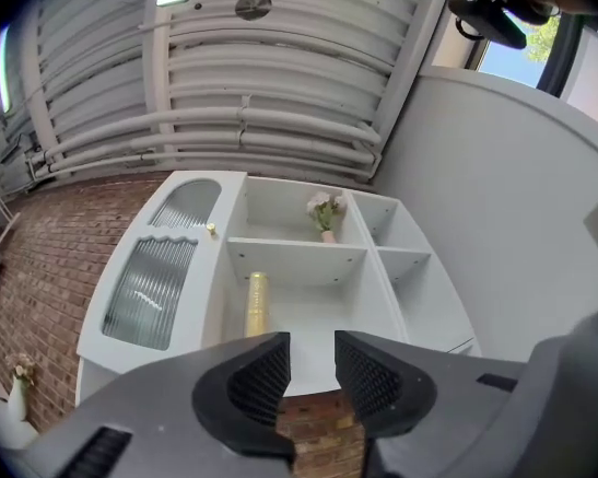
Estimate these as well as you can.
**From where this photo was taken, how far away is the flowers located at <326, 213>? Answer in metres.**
That's 0.594 metres.

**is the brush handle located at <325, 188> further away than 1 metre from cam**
I can't spot any brush handle.

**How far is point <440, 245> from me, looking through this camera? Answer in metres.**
The camera is 0.763 metres from point <440, 245>.

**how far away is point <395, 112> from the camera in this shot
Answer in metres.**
It's roughly 1.030 metres from the lens.

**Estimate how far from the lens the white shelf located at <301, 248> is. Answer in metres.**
It's 0.438 metres away.

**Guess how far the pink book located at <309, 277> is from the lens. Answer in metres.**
I'd need a view that shows the pink book, and this one doesn't.

